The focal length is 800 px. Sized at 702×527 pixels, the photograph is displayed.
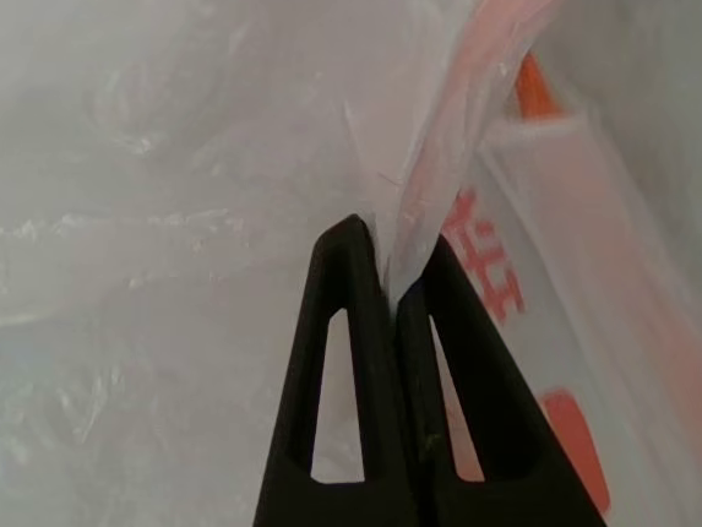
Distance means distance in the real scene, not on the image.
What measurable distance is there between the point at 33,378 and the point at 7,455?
0.027m

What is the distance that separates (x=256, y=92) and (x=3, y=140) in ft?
0.225

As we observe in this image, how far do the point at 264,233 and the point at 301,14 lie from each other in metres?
0.055

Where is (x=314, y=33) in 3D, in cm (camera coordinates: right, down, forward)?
(-0.9, -5.4, 18.9)

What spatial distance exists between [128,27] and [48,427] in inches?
4.56

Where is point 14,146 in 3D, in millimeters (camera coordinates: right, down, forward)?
(-88, -31, 203)

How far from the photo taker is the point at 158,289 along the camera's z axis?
0.698ft

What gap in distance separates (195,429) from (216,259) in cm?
5.1

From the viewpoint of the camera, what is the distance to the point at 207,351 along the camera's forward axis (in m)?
0.216

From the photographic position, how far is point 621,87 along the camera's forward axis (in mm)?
218

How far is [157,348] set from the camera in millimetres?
218

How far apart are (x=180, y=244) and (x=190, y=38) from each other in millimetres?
52

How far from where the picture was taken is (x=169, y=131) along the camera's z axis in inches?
7.81

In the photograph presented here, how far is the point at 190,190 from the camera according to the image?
0.666ft

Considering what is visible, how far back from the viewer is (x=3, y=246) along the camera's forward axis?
21.2 centimetres

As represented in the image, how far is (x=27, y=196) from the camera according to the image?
0.680 feet

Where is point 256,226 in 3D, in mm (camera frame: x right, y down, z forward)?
(-25, -10, 204)

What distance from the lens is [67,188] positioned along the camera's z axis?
206mm
